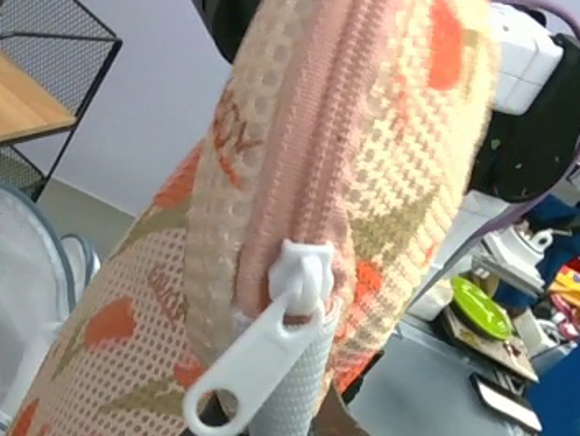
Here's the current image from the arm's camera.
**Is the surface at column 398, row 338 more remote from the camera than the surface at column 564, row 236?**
no

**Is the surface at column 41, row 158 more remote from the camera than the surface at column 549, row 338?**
no

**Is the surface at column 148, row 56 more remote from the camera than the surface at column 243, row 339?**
yes

